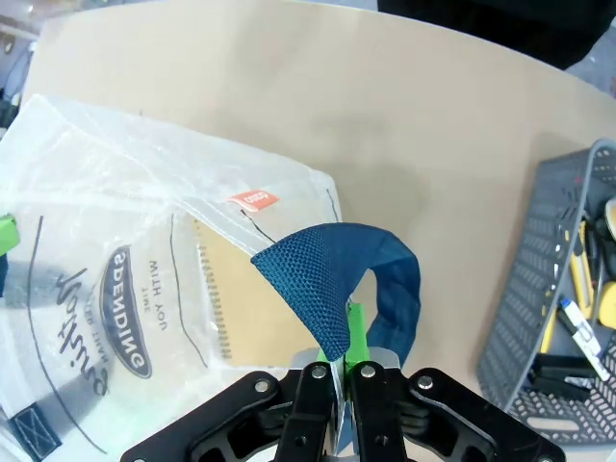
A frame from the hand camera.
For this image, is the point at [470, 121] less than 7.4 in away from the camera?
no
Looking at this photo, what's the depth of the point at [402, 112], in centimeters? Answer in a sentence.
In this image, the depth of the point at [402, 112] is roughly 36.9 cm.
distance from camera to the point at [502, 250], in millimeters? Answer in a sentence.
The range from the camera to the point at [502, 250] is 354 mm.
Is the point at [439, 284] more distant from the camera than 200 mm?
yes
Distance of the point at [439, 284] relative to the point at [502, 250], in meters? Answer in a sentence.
The real-world distance between the point at [502, 250] and the point at [439, 284] is approximately 0.084 m.
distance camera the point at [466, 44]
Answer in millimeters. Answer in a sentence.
The point at [466, 44] has a depth from the camera of 338 mm.
